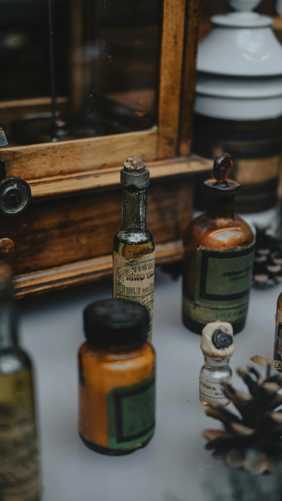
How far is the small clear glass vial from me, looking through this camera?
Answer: The depth of the small clear glass vial is 20.6 in.
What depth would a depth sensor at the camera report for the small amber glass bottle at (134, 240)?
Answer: The small amber glass bottle at (134, 240) appears at a camera distance of 21.5 in.
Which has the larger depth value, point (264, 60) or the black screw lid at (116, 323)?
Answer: Between point (264, 60) and the black screw lid at (116, 323), the greater distance from the camera belongs to point (264, 60).
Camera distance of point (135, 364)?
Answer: Point (135, 364) has a depth from the camera of 18.7 in.
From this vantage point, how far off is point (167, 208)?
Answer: Point (167, 208) sits 26.5 in from the camera.
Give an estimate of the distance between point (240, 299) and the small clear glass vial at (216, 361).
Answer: From point (240, 299) to the small clear glass vial at (216, 361) it is 3.5 in.
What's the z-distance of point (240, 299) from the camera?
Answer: The range from the camera to point (240, 299) is 23.6 in.
